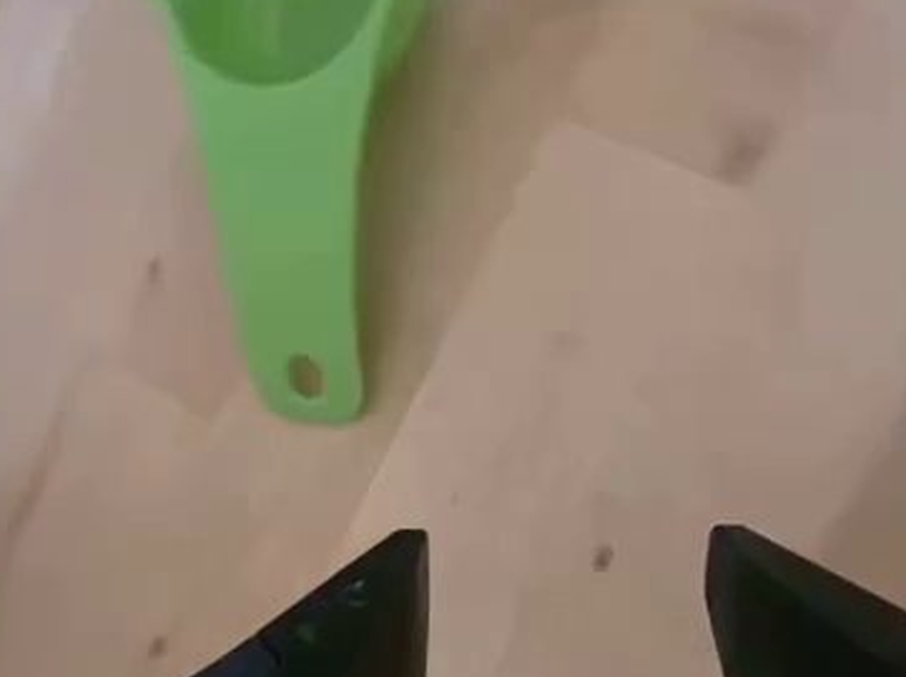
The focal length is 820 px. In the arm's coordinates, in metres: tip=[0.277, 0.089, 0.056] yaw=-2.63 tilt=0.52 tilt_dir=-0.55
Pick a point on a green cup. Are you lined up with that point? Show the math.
Green cup: at (292, 36)
Where the gripper would land: (628, 549)
Error right in the image ≈ -0.067 m
Error up in the image ≈ 0.111 m
Image right, in the arm's axes = (cos(yaw), sin(yaw)) = (cos(-2.63), sin(-2.63)) = (-0.872, -0.490)
Image up, in the arm's axes = (-sin(yaw), cos(yaw)) = (0.490, -0.872)
Move = error right · image right + error up · image up = -0.067 · (-0.872, -0.490) + 0.111 · (0.490, -0.872) = (0.113, -0.064) m
New position = tip + move = (0.277, 0.089) + (0.113, -0.064) = (0.390, 0.025) m
Distance to move = √(0.113² + (-0.064)²) = 0.130 m
Lined up (within 0.02 m)? 0.130 ≥ 0.02, so no
